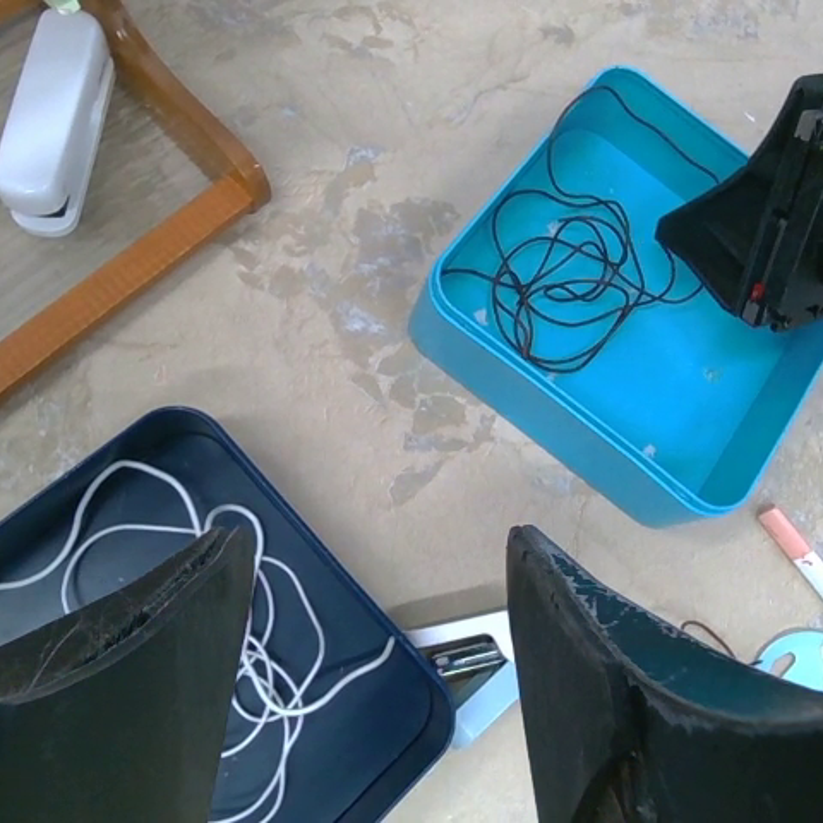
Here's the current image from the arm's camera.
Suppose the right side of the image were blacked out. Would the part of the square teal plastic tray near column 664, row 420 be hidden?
Yes
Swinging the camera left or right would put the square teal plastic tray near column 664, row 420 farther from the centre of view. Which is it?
Left
